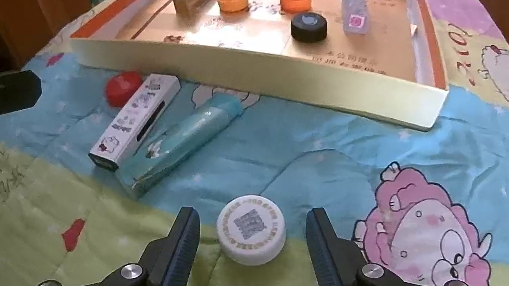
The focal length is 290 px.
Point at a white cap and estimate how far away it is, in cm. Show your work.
Location: (251, 224)
Endpoints: (217, 230), (285, 230)
Apparent size = 285 - 217 = 68 px
Real size ~ 2.9 cm
Distance = focal length * real size / apparent size = 290 * 2.9 / 68 = 12.4 cm
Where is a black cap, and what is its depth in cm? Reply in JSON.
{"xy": [309, 26], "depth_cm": 21.5}
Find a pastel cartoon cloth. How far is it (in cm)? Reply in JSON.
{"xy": [470, 200], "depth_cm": 12.6}
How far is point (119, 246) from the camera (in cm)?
12.9
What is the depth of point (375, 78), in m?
0.146
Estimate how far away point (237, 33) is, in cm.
23.7
